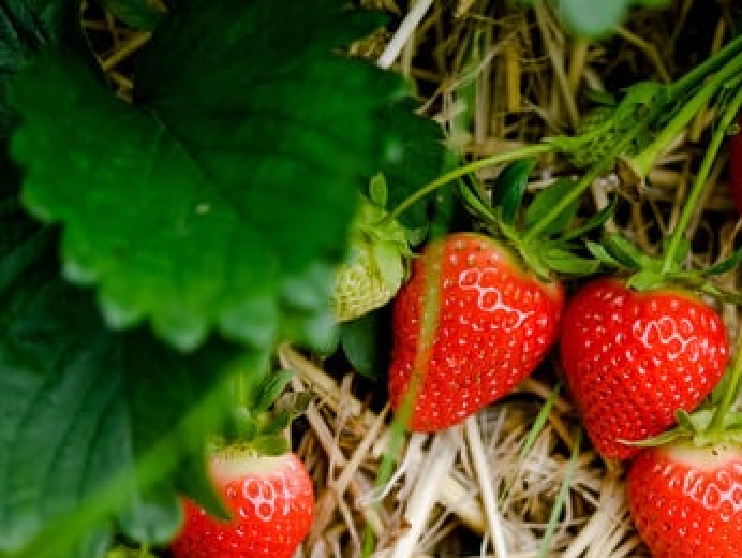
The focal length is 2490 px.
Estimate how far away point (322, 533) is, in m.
0.53
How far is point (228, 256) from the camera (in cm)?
42.9
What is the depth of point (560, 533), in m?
0.54
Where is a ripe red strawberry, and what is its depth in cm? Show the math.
Pixel: (468, 329)
Opposite edges: (410, 428), (513, 256)
Size in the image = √((513 - 410)² + (428 - 256)²) = 200 px
Physical size ≈ 4.1 cm
Depth = focal length · physical size / size in the image = 2490 · 4.1 / 200 = 51.0 cm
